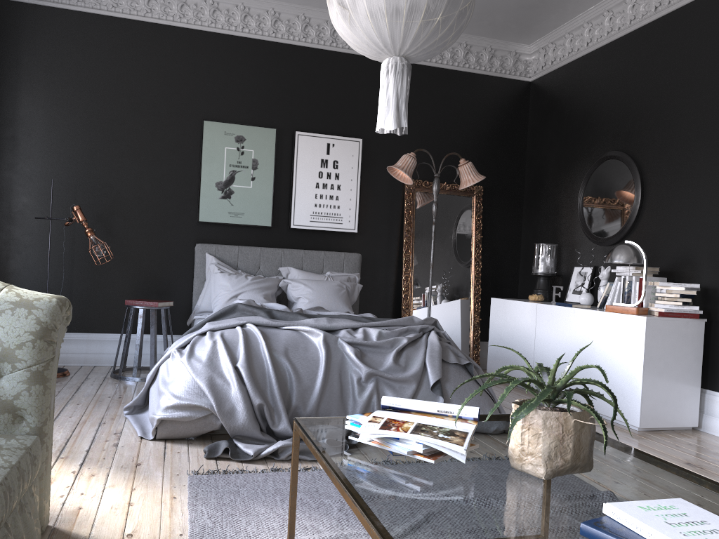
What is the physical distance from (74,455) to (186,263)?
3288 millimetres

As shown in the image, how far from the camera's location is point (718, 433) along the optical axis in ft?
15.5

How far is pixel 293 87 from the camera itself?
679 cm

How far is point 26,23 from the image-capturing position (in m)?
6.03

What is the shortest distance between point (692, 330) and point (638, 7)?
3075 mm

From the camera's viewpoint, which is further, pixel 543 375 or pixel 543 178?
pixel 543 178

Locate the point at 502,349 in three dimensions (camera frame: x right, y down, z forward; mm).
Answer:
(1532, 728, 6675)

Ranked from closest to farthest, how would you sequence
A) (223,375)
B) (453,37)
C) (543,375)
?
(543,375)
(453,37)
(223,375)

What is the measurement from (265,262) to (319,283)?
27.2 inches

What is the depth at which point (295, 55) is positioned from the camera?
678 centimetres

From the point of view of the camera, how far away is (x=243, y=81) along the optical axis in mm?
6634

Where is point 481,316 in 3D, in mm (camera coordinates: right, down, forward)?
(1474, 414, 7530)

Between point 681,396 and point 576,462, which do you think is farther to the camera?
point 681,396

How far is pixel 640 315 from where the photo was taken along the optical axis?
484cm

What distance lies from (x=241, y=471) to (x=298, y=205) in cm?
394

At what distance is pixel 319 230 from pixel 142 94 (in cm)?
229

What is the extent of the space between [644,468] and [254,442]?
2.45m

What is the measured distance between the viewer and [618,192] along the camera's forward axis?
594cm

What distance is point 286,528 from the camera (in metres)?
2.65

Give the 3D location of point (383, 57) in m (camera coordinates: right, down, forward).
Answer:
(0.13, -1.18, 3.28)

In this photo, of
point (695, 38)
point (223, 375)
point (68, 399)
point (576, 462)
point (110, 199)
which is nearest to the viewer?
point (576, 462)

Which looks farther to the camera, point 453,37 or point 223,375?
point 223,375

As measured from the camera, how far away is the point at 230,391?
151 inches
